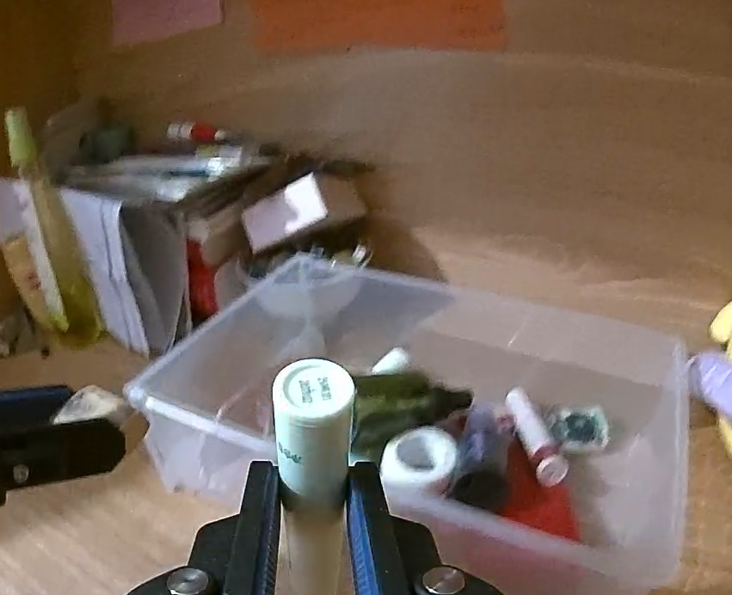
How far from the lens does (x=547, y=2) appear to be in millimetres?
308

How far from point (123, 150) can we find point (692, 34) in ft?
1.72

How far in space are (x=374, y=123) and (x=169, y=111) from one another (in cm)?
22.1

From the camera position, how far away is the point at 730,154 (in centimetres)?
29.4

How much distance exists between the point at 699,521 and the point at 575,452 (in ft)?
0.30

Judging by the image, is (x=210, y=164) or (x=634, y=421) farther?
(x=210, y=164)

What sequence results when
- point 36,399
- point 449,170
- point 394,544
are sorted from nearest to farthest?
point 394,544
point 36,399
point 449,170

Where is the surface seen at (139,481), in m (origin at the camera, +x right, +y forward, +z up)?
(-0.136, 0.287, -0.111)

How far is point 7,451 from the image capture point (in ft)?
0.39

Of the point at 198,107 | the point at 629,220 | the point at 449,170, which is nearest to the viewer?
the point at 629,220

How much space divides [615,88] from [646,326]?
18.1 centimetres

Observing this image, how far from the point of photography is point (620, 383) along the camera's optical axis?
0.29 m

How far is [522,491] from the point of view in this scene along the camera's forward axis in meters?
0.24

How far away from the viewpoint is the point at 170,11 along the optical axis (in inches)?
16.90

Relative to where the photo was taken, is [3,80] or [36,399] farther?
[3,80]

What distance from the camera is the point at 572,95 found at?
13.08 inches

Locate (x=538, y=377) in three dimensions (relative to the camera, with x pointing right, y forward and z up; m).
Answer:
(0.108, 0.316, -0.047)

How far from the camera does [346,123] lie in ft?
1.38

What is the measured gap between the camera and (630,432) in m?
0.30

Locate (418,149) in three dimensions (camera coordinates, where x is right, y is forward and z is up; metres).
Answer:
(0.042, 0.404, 0.116)

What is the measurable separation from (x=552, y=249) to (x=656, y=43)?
0.583 ft

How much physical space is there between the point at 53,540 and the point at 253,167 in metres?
0.30
